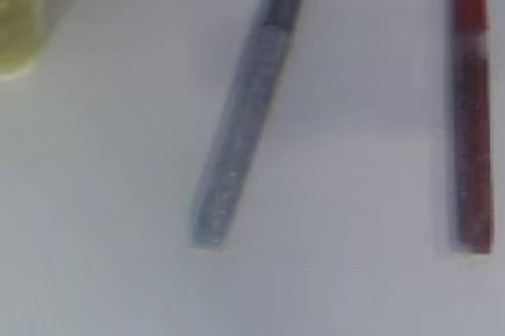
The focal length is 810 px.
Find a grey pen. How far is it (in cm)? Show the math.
Pixel: (264, 57)
Edges: (231, 95), (269, 107)
Span in pixels = sqrt((269 - 231)^2 + (107 - 95)^2) = 40 px
Actual span: about 1.7 cm
Distance from the camera = focal length * actual span / span in pixels = 810 * 1.7 / 40 = 34.4 cm
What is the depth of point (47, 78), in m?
0.34
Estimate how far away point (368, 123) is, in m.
0.36
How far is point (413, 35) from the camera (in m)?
0.37
